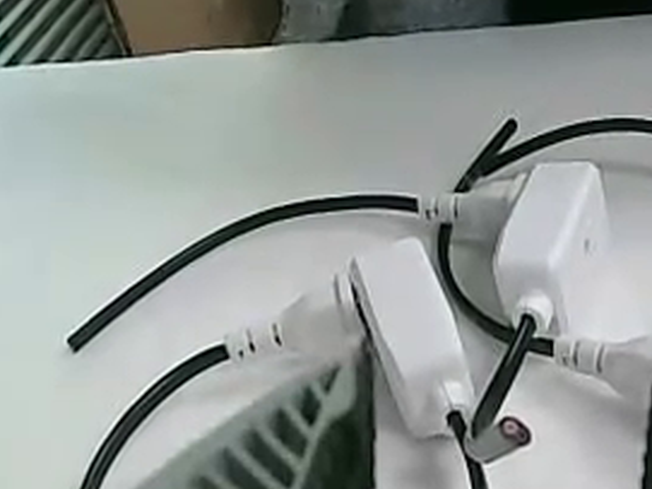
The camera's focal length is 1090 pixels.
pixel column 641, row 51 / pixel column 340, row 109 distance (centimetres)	10
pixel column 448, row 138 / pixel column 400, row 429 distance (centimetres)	11
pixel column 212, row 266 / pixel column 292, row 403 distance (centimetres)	18
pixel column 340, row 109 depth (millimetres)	343
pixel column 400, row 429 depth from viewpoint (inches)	10
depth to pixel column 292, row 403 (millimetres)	121
